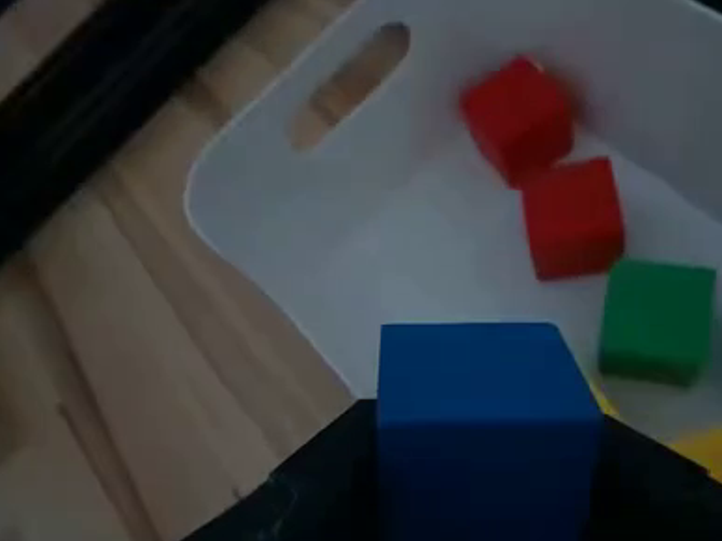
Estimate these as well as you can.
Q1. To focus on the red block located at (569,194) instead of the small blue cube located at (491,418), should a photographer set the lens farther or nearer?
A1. farther

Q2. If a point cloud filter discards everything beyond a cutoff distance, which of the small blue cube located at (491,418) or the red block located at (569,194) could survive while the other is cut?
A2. the small blue cube

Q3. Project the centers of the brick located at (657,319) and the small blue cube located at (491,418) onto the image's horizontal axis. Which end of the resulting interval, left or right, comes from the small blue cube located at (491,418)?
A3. left

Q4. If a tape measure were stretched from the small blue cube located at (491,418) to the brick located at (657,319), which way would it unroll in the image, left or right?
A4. right

